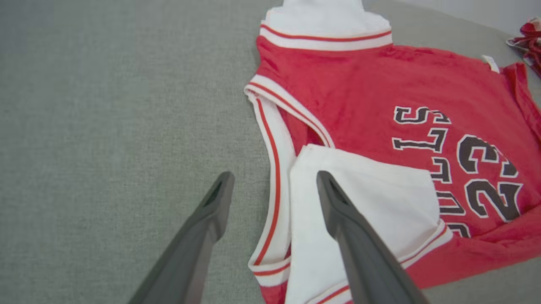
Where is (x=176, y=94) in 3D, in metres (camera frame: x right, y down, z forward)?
(-0.079, -0.046, 0.175)

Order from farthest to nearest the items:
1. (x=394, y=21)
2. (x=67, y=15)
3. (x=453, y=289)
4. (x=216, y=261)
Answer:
(x=394, y=21) → (x=67, y=15) → (x=453, y=289) → (x=216, y=261)

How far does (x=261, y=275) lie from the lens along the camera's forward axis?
140mm

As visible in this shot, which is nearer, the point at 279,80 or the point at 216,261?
the point at 216,261

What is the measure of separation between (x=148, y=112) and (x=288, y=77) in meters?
0.124

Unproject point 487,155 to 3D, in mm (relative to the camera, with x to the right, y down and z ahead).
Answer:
(224, 6, 202)

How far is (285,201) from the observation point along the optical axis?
0.153m

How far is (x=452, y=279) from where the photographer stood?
0.165 m

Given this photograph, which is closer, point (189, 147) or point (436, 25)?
point (189, 147)

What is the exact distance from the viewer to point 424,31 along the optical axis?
0.293 m

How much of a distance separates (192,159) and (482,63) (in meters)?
0.393

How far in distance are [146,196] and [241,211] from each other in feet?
0.220

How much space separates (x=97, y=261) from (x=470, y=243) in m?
0.277

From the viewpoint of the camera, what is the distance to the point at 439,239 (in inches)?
6.25

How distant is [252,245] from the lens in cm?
14.3

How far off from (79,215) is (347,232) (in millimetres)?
164

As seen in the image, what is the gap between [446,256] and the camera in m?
0.163

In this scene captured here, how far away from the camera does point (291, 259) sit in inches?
5.60

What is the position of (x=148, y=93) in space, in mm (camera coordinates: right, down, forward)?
(-102, -47, 172)

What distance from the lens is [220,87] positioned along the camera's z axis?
0.600ft

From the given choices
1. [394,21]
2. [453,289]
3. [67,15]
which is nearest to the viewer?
[453,289]

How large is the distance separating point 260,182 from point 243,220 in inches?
1.17

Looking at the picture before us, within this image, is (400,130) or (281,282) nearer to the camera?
(281,282)
